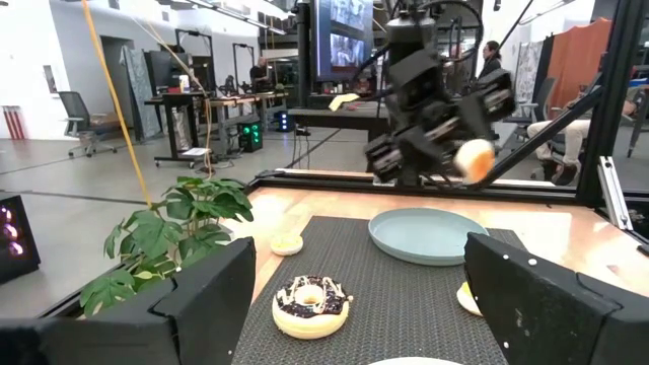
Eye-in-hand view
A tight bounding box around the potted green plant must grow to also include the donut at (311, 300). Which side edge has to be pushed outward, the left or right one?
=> right
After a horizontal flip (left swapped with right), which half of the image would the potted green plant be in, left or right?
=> right
